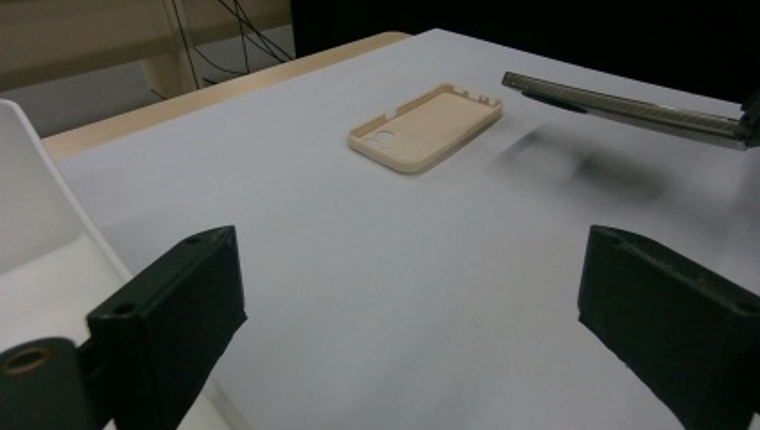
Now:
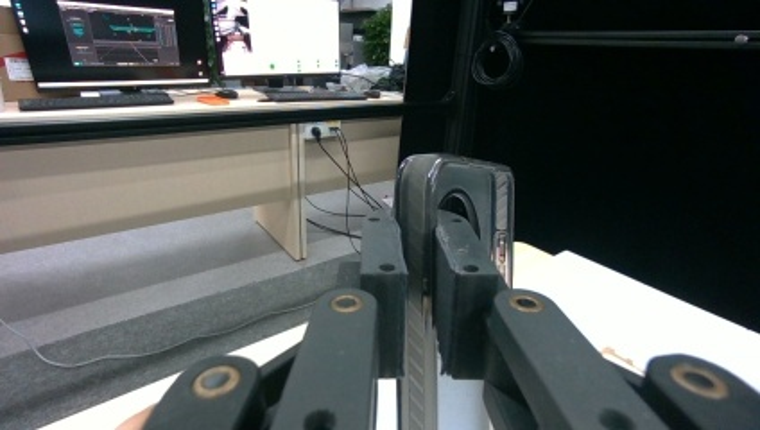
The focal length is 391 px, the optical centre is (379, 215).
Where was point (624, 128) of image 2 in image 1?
out of view
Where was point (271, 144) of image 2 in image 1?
out of view
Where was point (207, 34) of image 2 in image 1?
out of view
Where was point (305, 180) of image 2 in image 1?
[188, 26]
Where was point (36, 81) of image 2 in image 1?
out of view
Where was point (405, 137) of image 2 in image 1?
out of view
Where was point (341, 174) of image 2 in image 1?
[231, 17]
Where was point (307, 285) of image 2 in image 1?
hidden
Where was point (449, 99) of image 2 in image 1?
out of view
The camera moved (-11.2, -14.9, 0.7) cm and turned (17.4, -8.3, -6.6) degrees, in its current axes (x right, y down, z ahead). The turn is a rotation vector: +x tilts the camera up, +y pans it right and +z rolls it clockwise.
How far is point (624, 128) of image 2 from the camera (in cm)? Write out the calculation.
In image 1: out of view, so can't triangulate
Depth ≈ 106.5 cm
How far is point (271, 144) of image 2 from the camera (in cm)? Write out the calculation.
In image 1: out of view, so can't triangulate
Depth ≈ 160.9 cm
